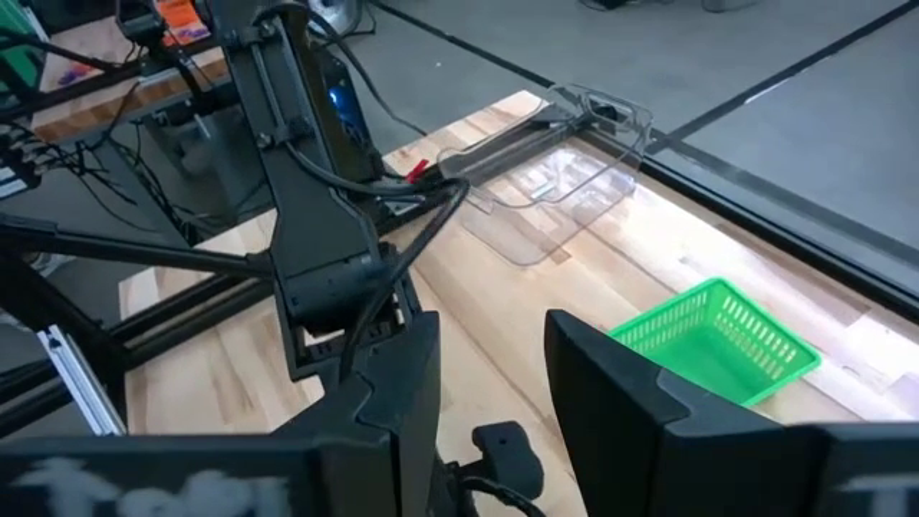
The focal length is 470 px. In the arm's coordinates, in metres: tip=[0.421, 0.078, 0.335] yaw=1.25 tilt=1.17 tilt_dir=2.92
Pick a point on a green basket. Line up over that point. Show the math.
Green basket: at (710, 336)
Where the gripper would land: below the image
Gap right in the image ≈ 0.170 m
Gap up in the image ≈ 0.217 m
Image right, in the arm's axes = (cos(yaw), sin(yaw)) = (cos(1.25), sin(1.25)) = (0.315, 0.949)
Image up, in the arm's axes = (-sin(yaw), cos(yaw)) = (-0.949, 0.315)
Move = gap right × image right + gap up × image up = 0.170 × (0.315, 0.949) + 0.217 × (-0.949, 0.315) = (-0.152, 0.230) m
New position = tip + move = (0.421, 0.078) + (-0.152, 0.230) = (0.269, 0.308) m
Length of the move = √((-0.152)² + 0.230²) = 0.276 m
Lined up to begin with (within 0.02 m)? 0.276 ≥ 0.02, so no
